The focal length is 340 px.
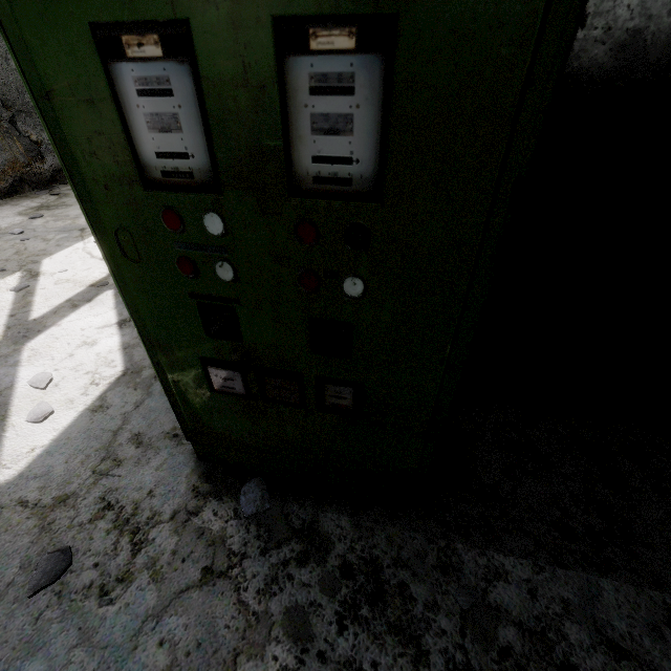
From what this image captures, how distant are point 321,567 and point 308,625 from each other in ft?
0.71

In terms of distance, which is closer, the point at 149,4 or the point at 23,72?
the point at 149,4

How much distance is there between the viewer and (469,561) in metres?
1.62

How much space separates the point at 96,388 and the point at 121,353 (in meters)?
0.39

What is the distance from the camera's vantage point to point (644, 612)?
1469mm

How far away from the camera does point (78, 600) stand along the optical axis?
150 cm

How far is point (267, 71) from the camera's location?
2.49 feet

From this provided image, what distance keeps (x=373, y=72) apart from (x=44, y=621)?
7.71 feet

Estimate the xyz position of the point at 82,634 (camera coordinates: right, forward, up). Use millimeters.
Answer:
(-1063, 1409, -1257)

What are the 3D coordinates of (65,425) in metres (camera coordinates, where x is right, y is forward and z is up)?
(-1.81, 2.25, -0.60)

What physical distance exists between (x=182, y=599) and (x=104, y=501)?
0.73 metres

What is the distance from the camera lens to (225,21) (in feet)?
2.37

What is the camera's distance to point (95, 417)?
7.53 ft

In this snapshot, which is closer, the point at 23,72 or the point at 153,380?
the point at 23,72

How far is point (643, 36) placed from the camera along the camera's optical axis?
1035mm

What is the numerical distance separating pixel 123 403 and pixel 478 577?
243 centimetres

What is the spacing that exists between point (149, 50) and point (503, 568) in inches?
91.1

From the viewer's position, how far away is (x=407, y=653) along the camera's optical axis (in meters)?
1.36

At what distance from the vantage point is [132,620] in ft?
4.75

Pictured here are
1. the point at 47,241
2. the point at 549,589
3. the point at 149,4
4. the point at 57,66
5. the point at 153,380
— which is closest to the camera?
the point at 149,4

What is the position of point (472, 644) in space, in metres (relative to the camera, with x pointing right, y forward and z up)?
(0.57, 1.39, -1.28)

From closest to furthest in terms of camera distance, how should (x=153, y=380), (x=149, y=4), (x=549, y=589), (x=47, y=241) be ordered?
1. (x=149, y=4)
2. (x=549, y=589)
3. (x=153, y=380)
4. (x=47, y=241)
